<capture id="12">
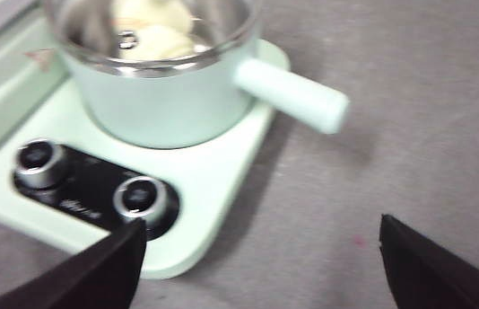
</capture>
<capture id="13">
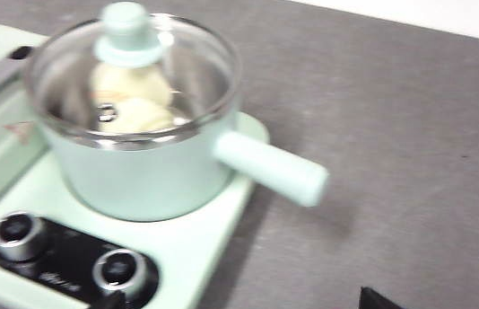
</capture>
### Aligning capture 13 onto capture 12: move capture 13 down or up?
up

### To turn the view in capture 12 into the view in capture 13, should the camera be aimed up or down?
up

